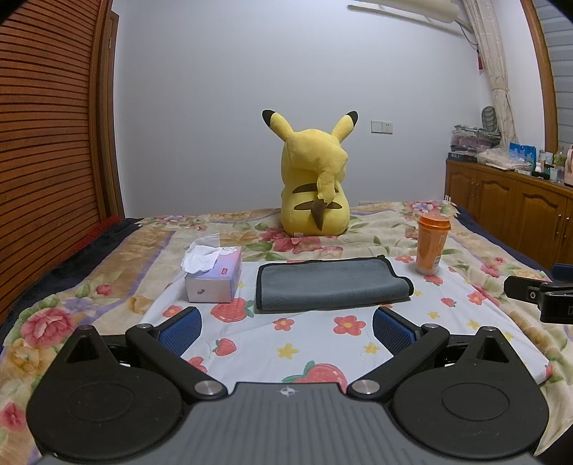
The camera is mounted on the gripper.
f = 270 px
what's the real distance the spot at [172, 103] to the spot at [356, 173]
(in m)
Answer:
1.411
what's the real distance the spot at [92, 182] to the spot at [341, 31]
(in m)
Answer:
1.834
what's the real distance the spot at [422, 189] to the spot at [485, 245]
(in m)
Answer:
1.288
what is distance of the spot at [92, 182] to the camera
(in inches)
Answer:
29.4
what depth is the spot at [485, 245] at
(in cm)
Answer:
75.6
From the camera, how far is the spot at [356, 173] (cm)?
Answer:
183.4
